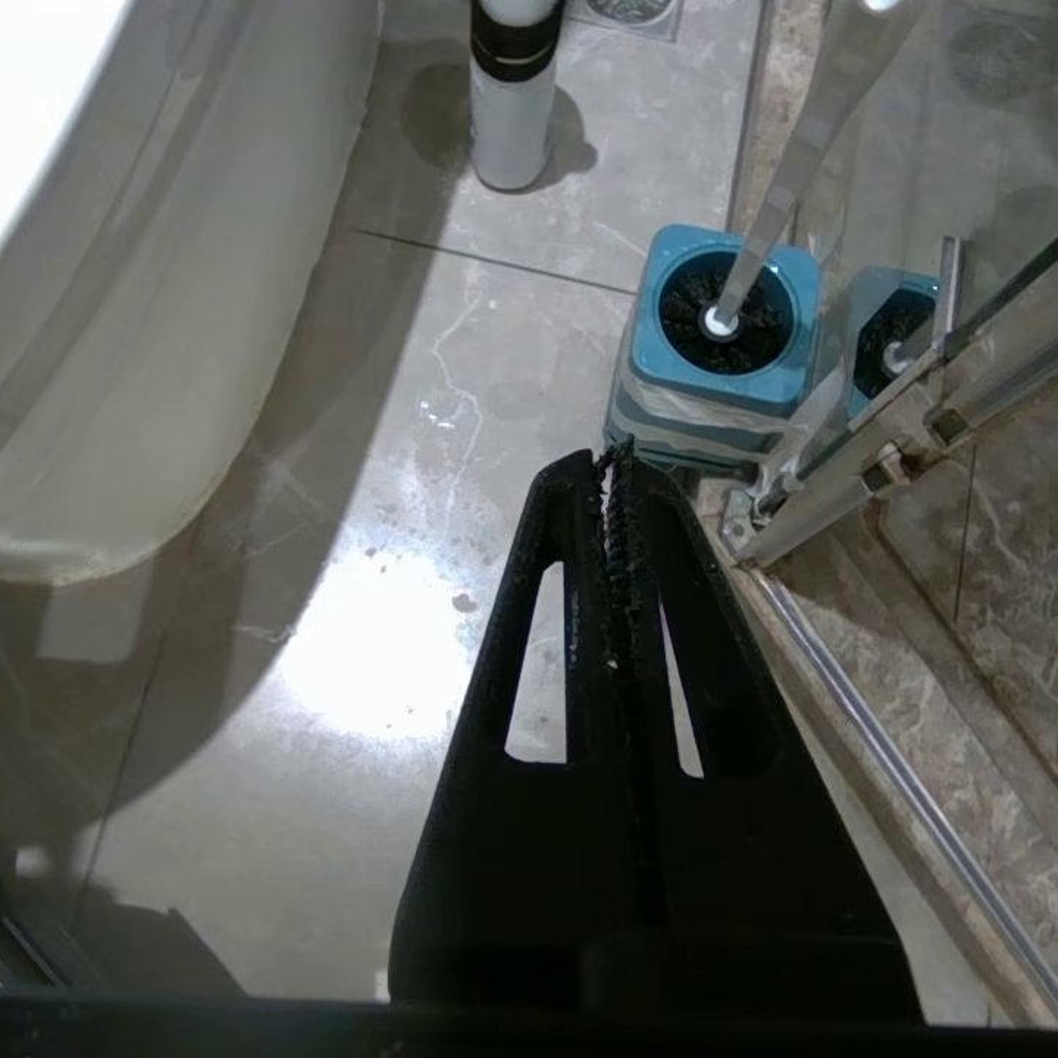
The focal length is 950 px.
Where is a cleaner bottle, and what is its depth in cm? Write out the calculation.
Pixel: (500, 130)
Edges: (470, 95), (554, 95)
Span in pixels = 554 - 470 = 84 px
Actual span ~ 5.5 cm
Distance = focal length * actual span / span in pixels = 950 * 5.5 / 84 = 62.2 cm
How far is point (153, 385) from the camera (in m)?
0.554
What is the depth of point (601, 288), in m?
0.701
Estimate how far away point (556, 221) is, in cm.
71.2
